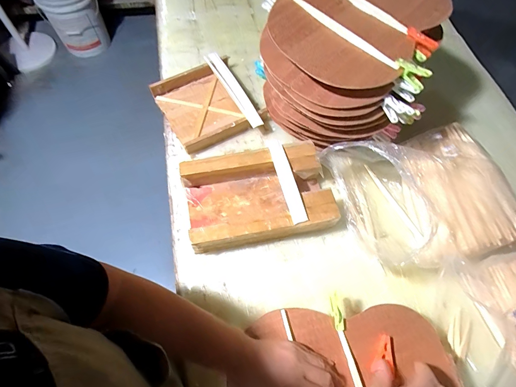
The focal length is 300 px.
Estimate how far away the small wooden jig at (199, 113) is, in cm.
68.3
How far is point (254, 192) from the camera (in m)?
0.537
